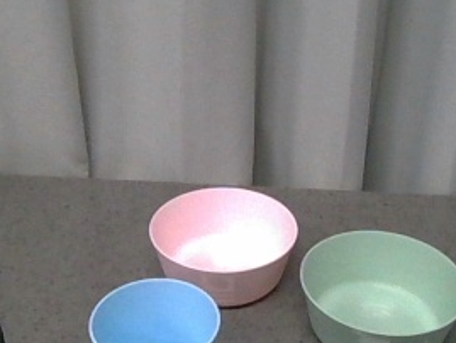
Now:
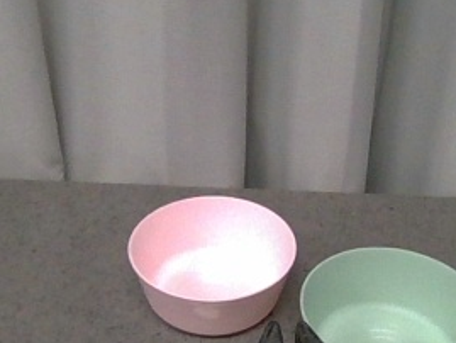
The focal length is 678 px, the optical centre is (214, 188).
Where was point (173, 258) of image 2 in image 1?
[189, 240]
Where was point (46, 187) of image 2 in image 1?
[73, 183]
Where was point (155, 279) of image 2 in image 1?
[173, 255]
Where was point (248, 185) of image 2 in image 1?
[255, 183]
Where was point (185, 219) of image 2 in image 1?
[200, 207]
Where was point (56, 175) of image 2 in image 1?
[82, 173]
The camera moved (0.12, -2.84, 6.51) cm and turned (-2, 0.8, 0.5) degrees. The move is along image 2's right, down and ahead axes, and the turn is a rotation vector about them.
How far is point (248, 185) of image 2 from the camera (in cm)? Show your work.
Same point in image 1: (255, 183)
Lens distortion: small
With the camera's turn undone = (255, 183) rotated by (2, -0.8, -0.5) degrees = (245, 159)
Disparity in y = 159 - 185 = -26 px
Pixels from centre = 159 - 188 = -29 px
Depth = (focal length · move down - pixels from centre · move ahead) / disparity = (678 · (-2.84) - (-29) · 6.51) / (-26) = (-1925.52 - (-188.79)) / (-26) = -1736.73 / (-26) = 66.8 cm
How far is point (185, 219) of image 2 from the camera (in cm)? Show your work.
Same point in image 1: (200, 207)
Lens distortion: small
With the camera's turn undone = (200, 207) rotated by (2, -0.8, -0.5) degrees = (191, 183)
Disparity in y = 183 - 219 = -36 px
Pixels from centre = 183 - 188 = -5 px
Depth = (focal length · move down - pixels from centre · move ahead) / disparity = (678 · (-2.84) - (-5) · 6.51) / (-36) = (-1925.52 - (-32.55)) / (-36) = -1892.97 / (-36) = 52.6 cm
